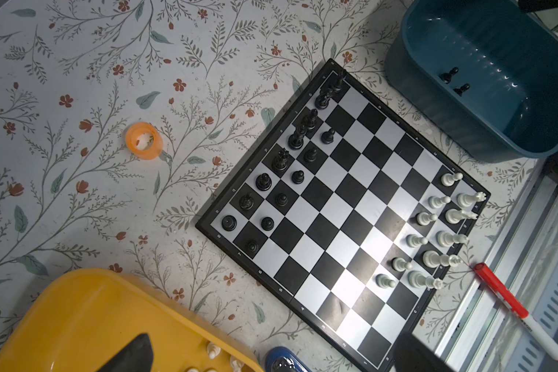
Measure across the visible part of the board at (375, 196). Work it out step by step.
True size ≈ 27.8 cm
Edge pixels: (285, 303), (425, 139)
Size in pixels = √((425 − 285)² + (303 − 139)²) = 216 px
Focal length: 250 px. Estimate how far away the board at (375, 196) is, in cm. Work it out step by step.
Depth = focal length × true size / size in pixels = 250 × 27.8 / 216 = 32.2 cm
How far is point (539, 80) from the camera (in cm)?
35.9
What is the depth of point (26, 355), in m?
0.239
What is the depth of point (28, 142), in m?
0.305
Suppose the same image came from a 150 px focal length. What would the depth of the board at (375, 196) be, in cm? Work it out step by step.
Depth = focal length × true size / size in pixels = 150 × 27.8 / 216 = 19.3 cm
